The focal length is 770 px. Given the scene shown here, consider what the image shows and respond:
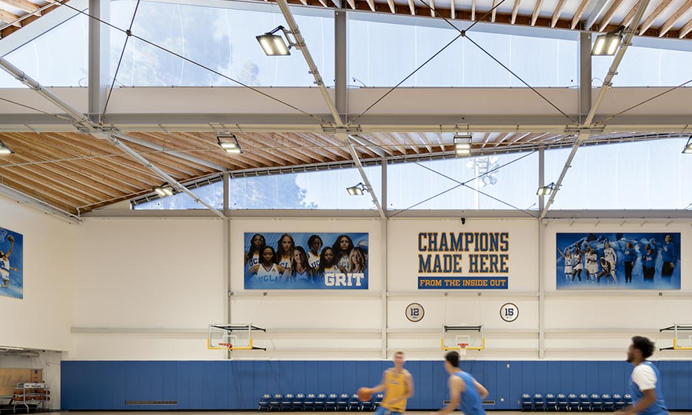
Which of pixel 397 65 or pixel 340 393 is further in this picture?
pixel 340 393

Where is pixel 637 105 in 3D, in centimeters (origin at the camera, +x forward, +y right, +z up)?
(1844, 724, 254)

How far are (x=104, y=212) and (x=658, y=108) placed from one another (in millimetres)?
21073

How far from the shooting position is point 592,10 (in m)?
17.3

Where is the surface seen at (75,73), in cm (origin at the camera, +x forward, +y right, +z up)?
(2101, -690, 345)

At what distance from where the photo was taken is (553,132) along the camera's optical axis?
19369 millimetres

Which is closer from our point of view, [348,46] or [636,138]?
[348,46]

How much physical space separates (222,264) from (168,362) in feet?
13.5

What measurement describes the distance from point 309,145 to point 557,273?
33.9ft

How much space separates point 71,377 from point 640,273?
21784mm

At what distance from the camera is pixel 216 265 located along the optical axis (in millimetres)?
29743

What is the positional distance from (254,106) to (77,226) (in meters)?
14.0

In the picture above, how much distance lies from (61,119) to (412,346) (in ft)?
48.2

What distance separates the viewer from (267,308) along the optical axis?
96.1 feet

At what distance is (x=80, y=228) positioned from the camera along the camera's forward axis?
30915 mm

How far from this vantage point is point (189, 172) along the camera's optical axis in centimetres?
2910

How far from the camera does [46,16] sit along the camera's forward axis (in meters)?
20.6

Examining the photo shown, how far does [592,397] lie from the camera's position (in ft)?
88.9

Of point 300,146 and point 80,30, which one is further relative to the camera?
point 300,146

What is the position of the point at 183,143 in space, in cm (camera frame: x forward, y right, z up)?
(2525, -508, 202)

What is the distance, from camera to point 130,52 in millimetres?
20808
